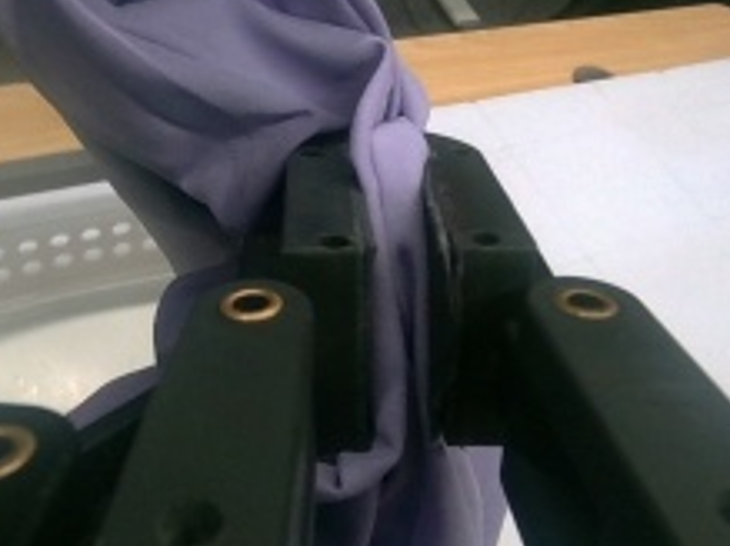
Which sits further from the lens, the spot at (221, 364) or the spot at (61, 287)?
Answer:
the spot at (61, 287)
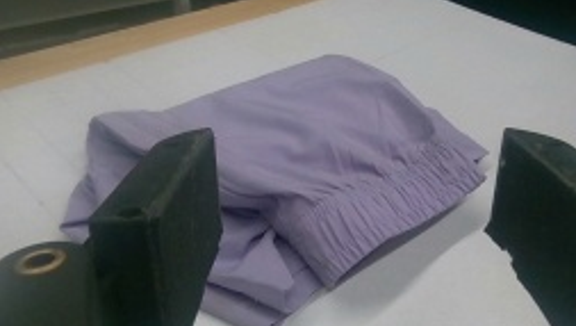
Which sits further from the lens, the spot at (531, 192) or the spot at (185, 85)?
Answer:
the spot at (185, 85)
